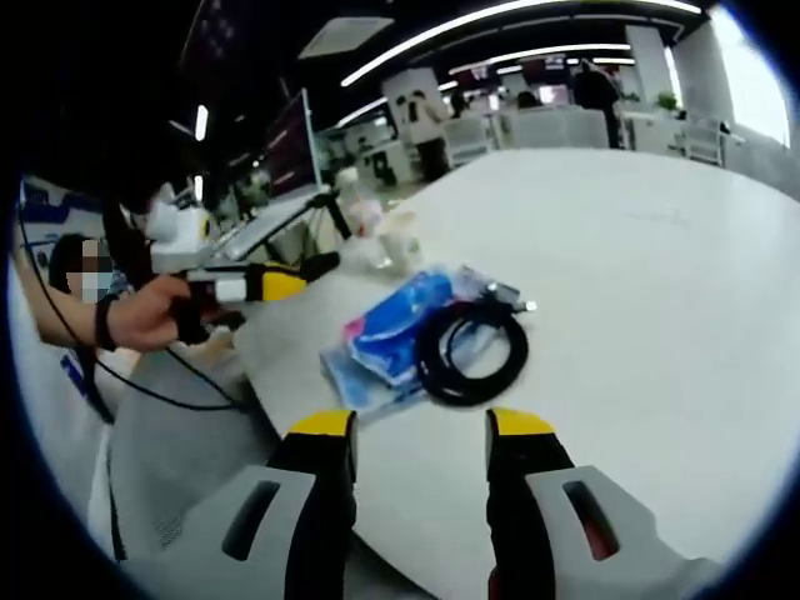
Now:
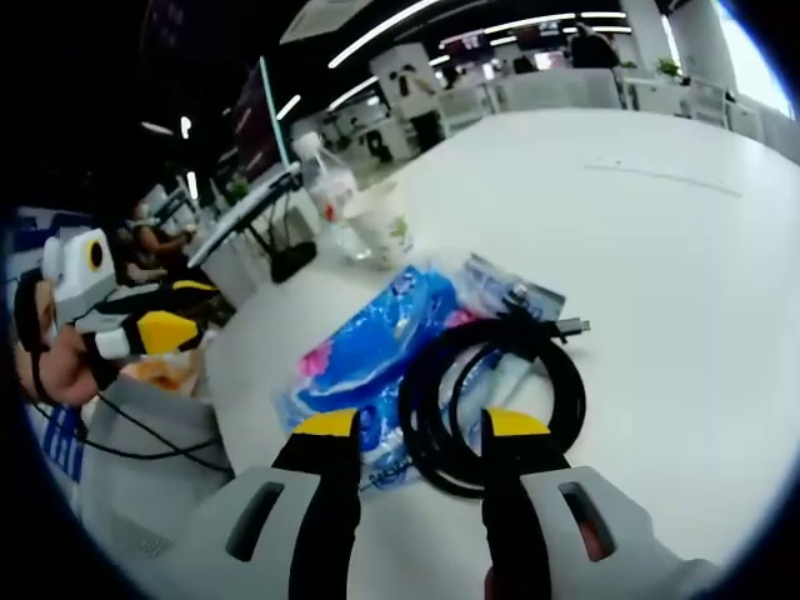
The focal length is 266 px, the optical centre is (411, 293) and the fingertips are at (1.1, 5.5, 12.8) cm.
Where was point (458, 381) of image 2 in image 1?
[450, 339]
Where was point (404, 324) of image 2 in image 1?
[418, 304]
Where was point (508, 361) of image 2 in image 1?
[482, 328]
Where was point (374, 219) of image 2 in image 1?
[398, 238]
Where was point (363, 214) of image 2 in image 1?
[391, 234]
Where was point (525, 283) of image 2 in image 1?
[496, 283]
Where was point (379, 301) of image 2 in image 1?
[401, 291]
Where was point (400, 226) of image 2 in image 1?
[415, 245]
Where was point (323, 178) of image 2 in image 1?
[358, 203]
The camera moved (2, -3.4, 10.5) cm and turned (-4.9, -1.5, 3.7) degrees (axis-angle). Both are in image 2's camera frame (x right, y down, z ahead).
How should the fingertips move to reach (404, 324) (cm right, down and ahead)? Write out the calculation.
In image 1: (418, 304)
Lens distortion: small
Without the rotation = (418, 304) rotated by (4.9, 1.5, -3.7) degrees = (425, 281)
Shift in y = 281 − 324 = -43 px
Pixels from centre = 281 − 293 = -12 px
Depth = (focal length × move down − pixels from centre × move ahead) / shift = (266 × (-3.4) − (-12) × 10.5) / (-43) = (-904.4 − (-126)) / (-43) = -778.4 / (-43) = 18.1 cm
Right of the camera = (x − centre x) × depth / focal length = (404 − 411) × 18.1 / 266 = -0.5 cm
Down from the camera = (y − centre y) × depth / focal length = (324 − 293) × 18.1 / 266 = 2.1 cm
Offset = (right, down, depth) − fingertips = (-0.5, 2.1, 18.1) − (1.1, 5.5, 12.8) = (-1.6, -3.4, 5.3) cm
Would closing now pinch that exact spot? no
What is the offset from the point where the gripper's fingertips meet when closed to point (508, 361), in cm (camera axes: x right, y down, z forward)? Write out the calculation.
In image 1: (482, 328)
Lens distortion: small
Without the rotation = (482, 328) rotated by (4.9, 1.5, -3.7) degrees = (490, 300)
Shift in y = 300 − 361 = -61 px
Pixels from centre = 300 − 293 = 7 px
Depth = (focal length × move down − pixels from centre × move ahead) / shift = (266 × (-3.4) − 7 × 10.5) / (-61) = (-904.4 − 73.5) / (-61) = -977.9 / (-61) = 16.0 cm
Right of the camera ≈ 6.2 cm
Down from the camera ≈ 4.5 cm
Offset = (right, down, depth) − fingertips = (6.2, 4.5, 16.0) − (1.1, 5.5, 12.8) = (5.1, -1.0, 3.2) cm
Would closing now pinch that exact spot? no
